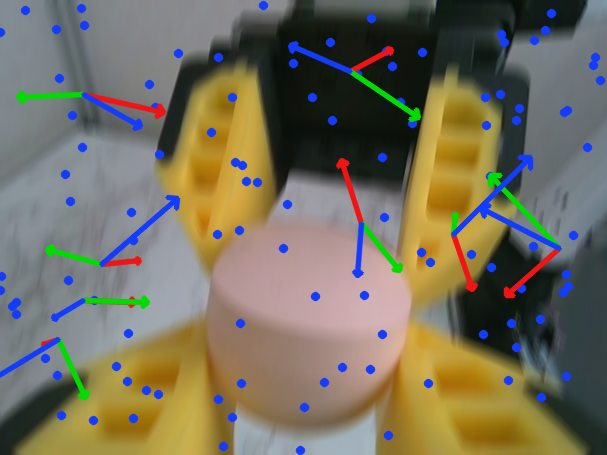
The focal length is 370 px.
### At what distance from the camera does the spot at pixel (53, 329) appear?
Approximately 42.2 cm.

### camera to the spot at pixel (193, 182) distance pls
Looks like 10.8 cm.

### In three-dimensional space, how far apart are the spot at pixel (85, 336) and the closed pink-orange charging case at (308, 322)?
About 45.0 cm.

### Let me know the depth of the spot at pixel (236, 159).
Estimated at 10.4 cm.

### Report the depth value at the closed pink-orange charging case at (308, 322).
6.0 cm.

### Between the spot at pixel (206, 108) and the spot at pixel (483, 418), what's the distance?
About 10.3 cm.

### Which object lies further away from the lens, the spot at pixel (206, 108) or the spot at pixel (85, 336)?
My answer is the spot at pixel (85, 336).

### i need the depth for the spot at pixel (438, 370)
Depth: 6.7 cm.

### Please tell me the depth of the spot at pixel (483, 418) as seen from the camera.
I'd estimate 5.4 cm.

